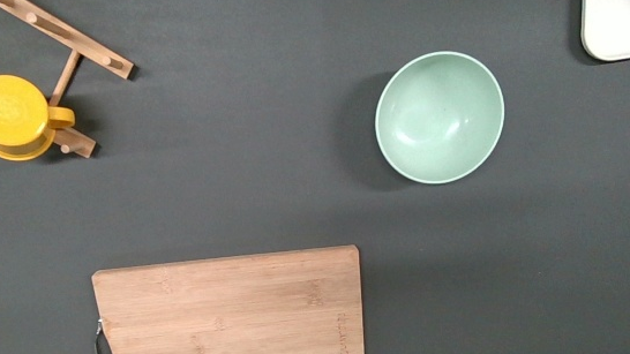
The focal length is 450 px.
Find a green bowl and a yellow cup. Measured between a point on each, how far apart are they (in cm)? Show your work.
Green bowl: at (441, 106), depth ≈ 50.0 cm
Yellow cup: at (10, 114), depth ≈ 41.3 cm
Offset in the image plane ≈ 43.6 cm
Depth offset = 50.0 - 41.3 = 8.7 cm
Total distance = √(offset in the image plane² + depth offset²) = √(43.6² + 8.7²) = 44.5 cm
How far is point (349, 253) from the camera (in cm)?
54.4
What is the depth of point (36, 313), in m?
0.580
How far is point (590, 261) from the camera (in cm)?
56.0
